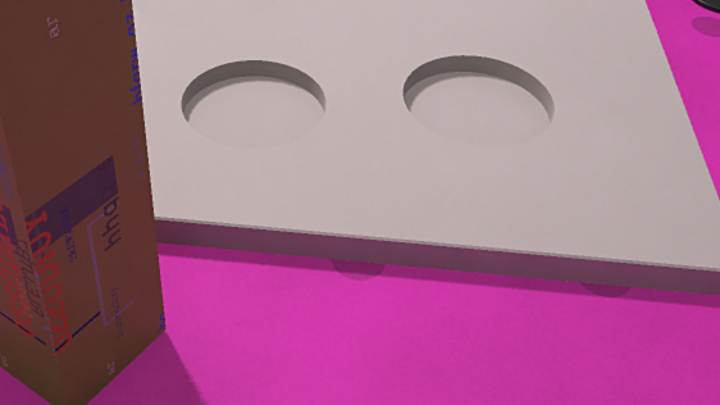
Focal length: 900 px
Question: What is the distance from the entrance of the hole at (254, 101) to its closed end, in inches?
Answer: 0.2

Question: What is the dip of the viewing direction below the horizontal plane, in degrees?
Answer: 43

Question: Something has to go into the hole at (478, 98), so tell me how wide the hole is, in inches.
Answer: 1.7

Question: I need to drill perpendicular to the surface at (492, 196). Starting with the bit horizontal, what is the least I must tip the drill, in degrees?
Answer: 90

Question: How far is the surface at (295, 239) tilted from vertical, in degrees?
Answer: 1

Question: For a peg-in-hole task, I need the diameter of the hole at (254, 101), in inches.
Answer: 1.6

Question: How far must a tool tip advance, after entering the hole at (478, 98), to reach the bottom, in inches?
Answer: 0.2

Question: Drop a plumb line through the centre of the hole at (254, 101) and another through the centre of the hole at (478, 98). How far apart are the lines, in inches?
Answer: 2.5

